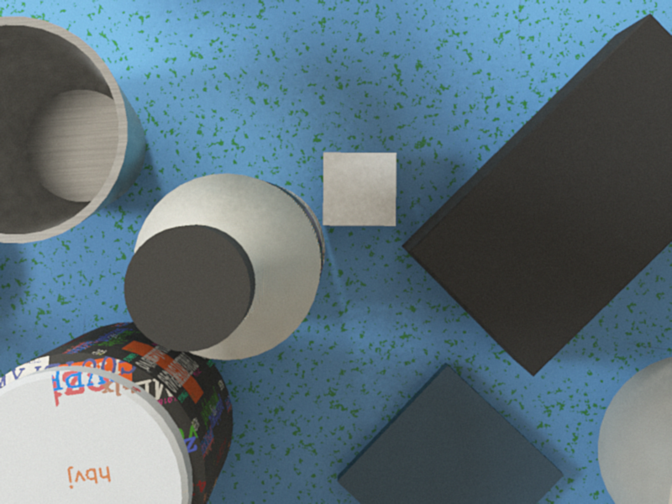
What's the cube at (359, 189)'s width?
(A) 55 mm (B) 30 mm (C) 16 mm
B
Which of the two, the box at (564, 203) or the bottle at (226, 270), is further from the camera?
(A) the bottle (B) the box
B
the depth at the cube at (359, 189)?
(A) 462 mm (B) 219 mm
A
